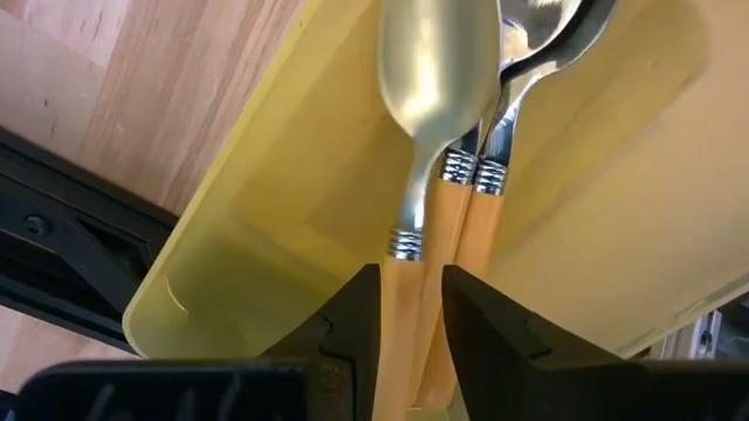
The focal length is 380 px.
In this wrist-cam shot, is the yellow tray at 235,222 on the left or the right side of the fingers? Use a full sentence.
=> To reach the yellow tray at 235,222, the hand has to go left.
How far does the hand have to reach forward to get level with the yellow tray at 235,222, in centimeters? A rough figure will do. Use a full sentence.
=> Ignoring sideways offset, the yellow tray at 235,222 is ahead of the fingertips along the gripper's axis by 5 centimeters.
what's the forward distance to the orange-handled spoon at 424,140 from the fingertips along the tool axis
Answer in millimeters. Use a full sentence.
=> The axial distance from the jaws to the orange-handled spoon at 424,140 is 13 millimeters.
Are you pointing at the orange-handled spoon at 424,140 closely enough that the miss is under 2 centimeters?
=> no
